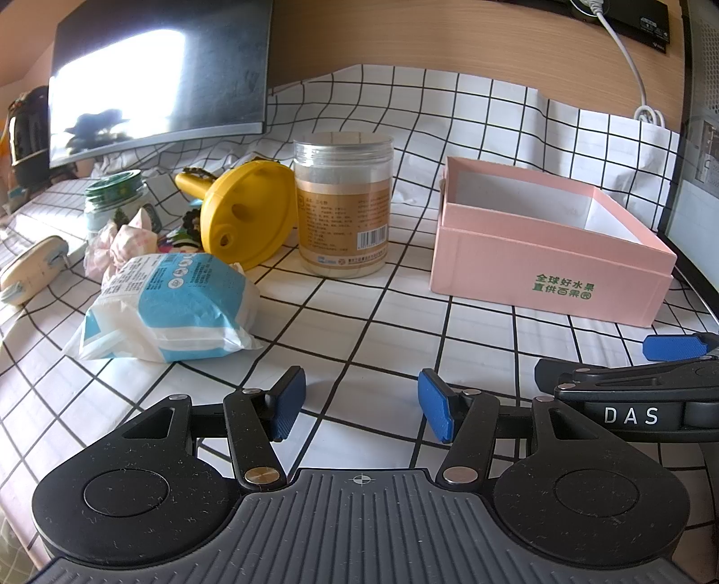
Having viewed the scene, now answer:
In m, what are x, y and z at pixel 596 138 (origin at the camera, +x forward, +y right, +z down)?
(0.328, 0.314, -0.217)

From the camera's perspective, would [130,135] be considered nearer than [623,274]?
No

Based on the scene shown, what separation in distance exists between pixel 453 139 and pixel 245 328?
0.377 meters

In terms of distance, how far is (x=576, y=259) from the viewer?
0.648 feet

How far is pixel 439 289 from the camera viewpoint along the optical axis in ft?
0.779

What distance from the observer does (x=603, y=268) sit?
0.640 feet

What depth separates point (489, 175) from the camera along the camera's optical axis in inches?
13.80

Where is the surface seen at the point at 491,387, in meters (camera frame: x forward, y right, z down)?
(0.168, 0.071, 0.047)

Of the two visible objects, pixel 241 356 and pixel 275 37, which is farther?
pixel 275 37

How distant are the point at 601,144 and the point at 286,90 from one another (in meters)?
0.477

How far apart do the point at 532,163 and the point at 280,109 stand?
395 mm

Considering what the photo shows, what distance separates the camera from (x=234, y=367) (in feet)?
0.572

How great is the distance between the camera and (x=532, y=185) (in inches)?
13.48

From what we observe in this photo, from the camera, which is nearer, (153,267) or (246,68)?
(153,267)

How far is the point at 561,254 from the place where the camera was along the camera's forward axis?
0.198m

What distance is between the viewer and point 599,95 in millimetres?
306

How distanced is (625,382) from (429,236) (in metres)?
0.249
